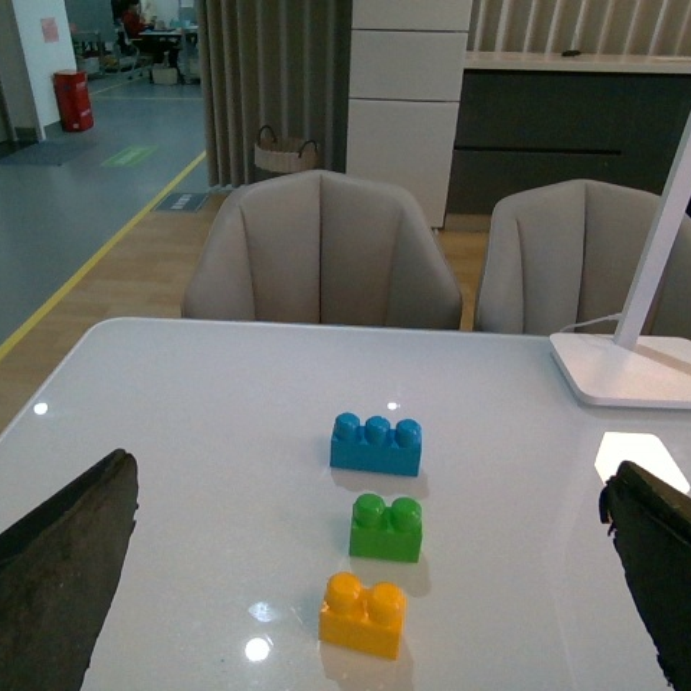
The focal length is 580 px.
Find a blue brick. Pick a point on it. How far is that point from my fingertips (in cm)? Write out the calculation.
Where the fingertips would meet: pixel (366, 474), depth ≈ 10.2 cm
Blue brick: pixel (370, 446), depth ≈ 59.9 cm
Forward = object depth - fingertip depth = 59.9 - 10.2 = 49.7 cm
Right of the fingertips ≈ 4.7 cm
Down from the fingertips ≈ 7.6 cm
Total distance = sqrt(forward^2 + right^2 + down^2) = sqrt(49.7^2 + 4.7^2 + 7.6^2) = 50.5 cm
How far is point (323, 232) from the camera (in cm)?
99.4
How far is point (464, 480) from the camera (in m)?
0.613
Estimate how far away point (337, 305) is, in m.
1.033
